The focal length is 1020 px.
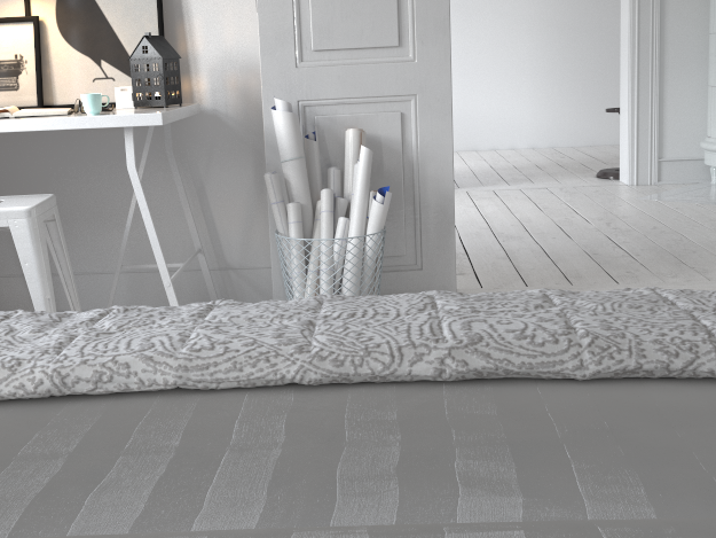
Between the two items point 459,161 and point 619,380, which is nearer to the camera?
point 619,380

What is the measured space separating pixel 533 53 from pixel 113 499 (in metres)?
8.85

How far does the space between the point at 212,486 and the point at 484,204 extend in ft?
17.6

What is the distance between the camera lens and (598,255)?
4545 millimetres

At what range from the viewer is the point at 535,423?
0.99 m

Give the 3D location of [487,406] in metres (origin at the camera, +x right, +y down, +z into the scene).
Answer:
(0.13, 0.14, 1.04)

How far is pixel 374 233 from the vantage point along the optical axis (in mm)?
3281

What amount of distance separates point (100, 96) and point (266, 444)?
2.32 meters

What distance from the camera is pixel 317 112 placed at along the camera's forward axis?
353 centimetres

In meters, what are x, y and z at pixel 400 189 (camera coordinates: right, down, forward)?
(0.15, -0.28, 3.62)

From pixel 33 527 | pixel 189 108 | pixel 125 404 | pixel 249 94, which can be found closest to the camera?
pixel 33 527

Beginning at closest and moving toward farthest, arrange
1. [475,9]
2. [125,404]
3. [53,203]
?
[125,404]
[53,203]
[475,9]

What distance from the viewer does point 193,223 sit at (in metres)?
3.67

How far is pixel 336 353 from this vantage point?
43.8 inches

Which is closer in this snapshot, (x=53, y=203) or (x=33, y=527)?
(x=33, y=527)

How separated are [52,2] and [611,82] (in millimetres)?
6733

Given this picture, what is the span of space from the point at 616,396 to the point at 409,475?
11.2 inches

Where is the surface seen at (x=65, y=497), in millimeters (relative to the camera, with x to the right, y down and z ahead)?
(-254, 198, 877)

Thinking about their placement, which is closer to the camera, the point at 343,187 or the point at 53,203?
the point at 53,203

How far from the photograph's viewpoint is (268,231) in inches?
148

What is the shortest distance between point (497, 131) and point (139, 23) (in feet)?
20.5

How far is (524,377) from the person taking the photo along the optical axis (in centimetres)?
113

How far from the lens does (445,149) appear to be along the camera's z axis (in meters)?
3.61
